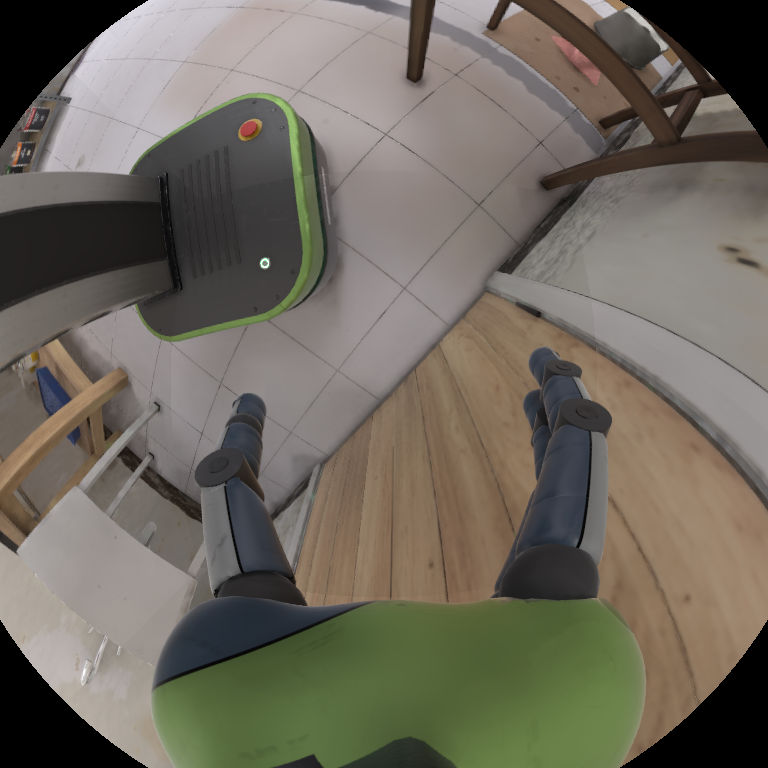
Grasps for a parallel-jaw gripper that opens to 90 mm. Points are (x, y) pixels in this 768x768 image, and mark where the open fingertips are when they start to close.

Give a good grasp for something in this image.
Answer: [[237, 137], [260, 122]]

